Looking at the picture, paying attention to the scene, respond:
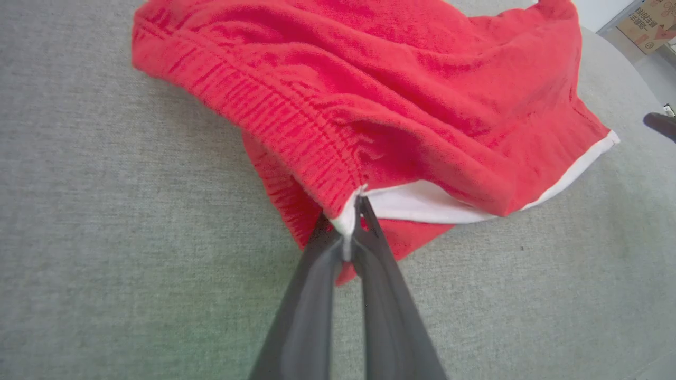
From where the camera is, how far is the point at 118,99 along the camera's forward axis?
4.43 inches

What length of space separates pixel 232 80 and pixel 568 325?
0.780 feet

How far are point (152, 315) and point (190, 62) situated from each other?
98 mm

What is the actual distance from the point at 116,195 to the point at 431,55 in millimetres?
164

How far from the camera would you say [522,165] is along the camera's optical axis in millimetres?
172

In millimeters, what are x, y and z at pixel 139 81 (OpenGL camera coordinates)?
(-93, 47, -118)

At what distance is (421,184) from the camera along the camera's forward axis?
0.136 metres

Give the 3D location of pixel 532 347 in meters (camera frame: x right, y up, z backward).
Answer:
(0.113, -0.097, -0.143)

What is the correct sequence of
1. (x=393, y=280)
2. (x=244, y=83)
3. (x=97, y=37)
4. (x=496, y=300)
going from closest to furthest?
(x=393, y=280), (x=244, y=83), (x=97, y=37), (x=496, y=300)

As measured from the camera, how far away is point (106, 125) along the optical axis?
107 millimetres

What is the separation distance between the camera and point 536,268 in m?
0.159

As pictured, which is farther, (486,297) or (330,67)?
(486,297)

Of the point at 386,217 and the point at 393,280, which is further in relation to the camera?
the point at 386,217

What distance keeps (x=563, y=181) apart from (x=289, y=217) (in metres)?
0.201

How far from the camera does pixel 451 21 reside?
16.0 centimetres

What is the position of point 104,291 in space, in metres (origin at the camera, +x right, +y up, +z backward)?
(-0.085, -0.041, -0.090)

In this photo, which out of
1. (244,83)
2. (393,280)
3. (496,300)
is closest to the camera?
(393,280)

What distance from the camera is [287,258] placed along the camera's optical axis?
114mm

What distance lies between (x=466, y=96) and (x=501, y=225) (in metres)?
0.083

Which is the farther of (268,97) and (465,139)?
(465,139)

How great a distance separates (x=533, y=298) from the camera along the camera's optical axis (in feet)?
0.499

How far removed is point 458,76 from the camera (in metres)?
0.146

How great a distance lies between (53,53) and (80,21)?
0.023m
